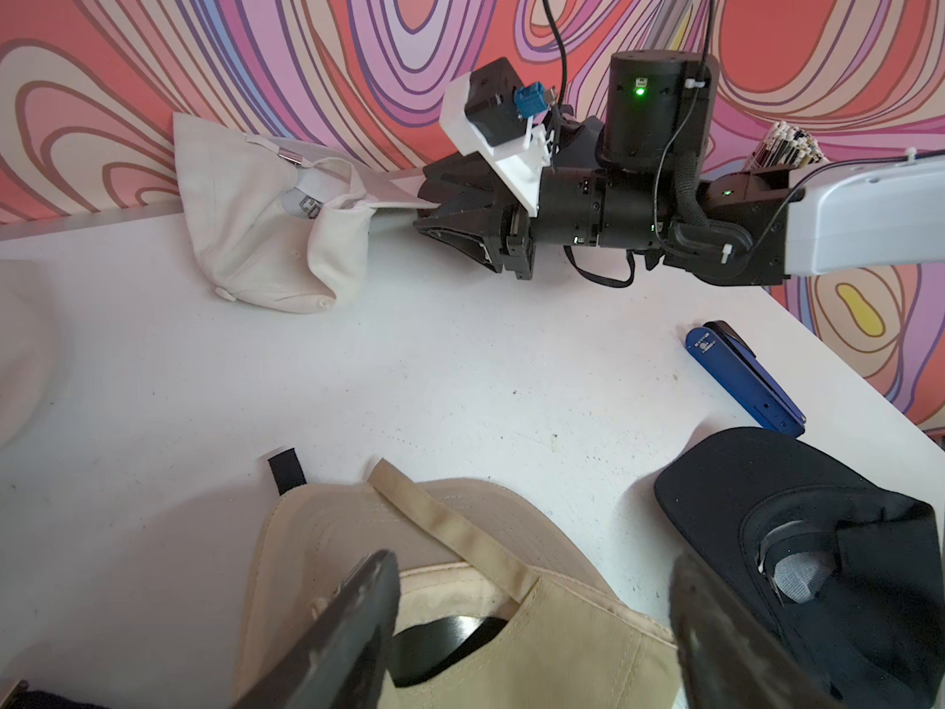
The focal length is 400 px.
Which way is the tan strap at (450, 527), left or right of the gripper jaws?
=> left
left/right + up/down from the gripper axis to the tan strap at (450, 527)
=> 49mm to the left, 116mm down
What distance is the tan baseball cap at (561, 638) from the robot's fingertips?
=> 153mm
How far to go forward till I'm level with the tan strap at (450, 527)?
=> 111mm
